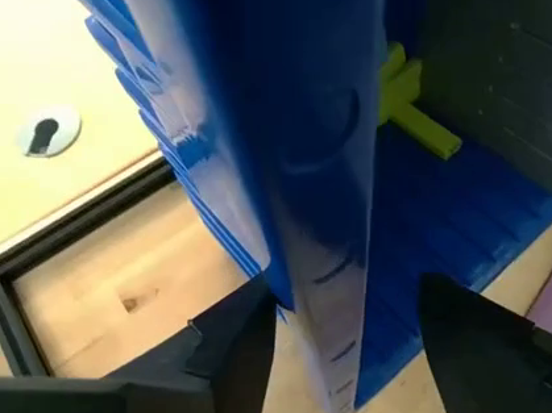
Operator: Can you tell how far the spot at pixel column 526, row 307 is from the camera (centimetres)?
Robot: 35.2cm
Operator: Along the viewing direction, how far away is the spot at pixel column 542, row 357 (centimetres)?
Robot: 6.0cm
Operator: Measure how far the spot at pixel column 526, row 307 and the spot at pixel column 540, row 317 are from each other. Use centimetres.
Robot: 1.4cm
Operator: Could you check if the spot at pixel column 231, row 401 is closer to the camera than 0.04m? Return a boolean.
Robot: false
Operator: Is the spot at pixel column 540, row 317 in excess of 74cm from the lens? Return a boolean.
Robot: false
